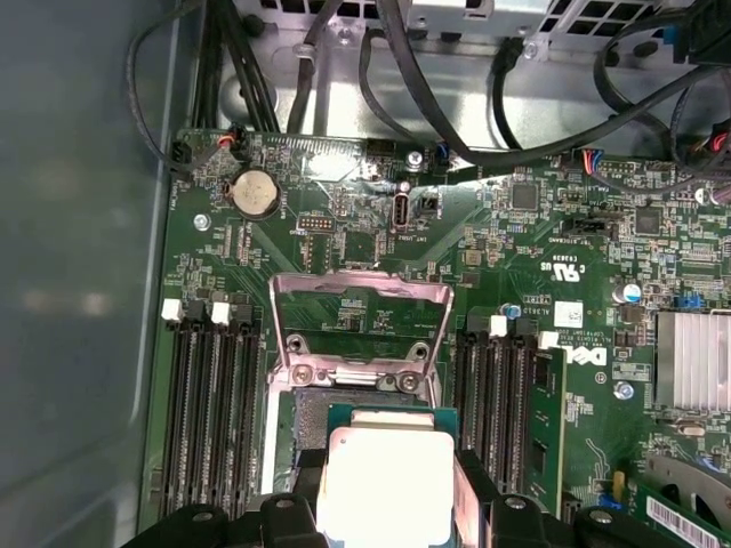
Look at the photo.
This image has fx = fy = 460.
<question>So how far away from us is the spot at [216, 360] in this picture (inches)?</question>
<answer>It's 7.8 in away.</answer>
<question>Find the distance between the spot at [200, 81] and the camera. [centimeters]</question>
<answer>It's 22.3 cm away.</answer>
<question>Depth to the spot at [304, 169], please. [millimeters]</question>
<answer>I'd estimate 208 mm.</answer>
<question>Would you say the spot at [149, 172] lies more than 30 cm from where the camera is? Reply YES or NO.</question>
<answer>NO.</answer>
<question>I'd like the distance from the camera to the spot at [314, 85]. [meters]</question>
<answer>It's 0.226 m away.</answer>
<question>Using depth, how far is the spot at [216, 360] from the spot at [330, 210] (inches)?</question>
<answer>About 3.3 in apart.</answer>
